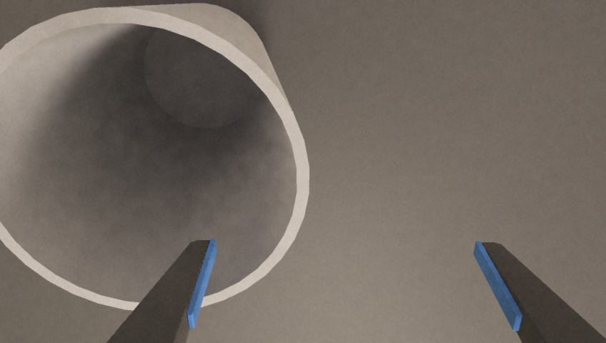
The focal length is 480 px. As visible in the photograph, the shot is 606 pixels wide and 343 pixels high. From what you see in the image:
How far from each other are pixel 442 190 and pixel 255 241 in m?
0.13

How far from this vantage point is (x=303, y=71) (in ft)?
0.68

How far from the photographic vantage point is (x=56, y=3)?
0.630ft

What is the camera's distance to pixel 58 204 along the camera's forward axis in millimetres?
136

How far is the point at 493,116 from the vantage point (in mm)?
221

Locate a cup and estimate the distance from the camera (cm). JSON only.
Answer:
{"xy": [146, 150], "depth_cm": 18.3}

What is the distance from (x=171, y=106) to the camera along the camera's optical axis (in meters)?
0.21

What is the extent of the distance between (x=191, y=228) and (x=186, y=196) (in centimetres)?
1.8

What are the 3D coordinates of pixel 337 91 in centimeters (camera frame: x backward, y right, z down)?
(-21.3, 1.5, -3.5)

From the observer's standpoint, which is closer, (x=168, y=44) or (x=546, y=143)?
(x=168, y=44)

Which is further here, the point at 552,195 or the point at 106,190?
the point at 552,195

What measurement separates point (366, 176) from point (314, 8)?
82 millimetres

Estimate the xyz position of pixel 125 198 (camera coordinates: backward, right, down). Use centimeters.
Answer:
(-15.9, -5.9, 0.9)

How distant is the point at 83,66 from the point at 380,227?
0.519 feet

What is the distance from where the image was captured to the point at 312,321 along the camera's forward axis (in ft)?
0.89

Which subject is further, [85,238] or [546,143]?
[546,143]

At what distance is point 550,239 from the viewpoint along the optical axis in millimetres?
253

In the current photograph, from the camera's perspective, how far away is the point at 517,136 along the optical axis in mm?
226
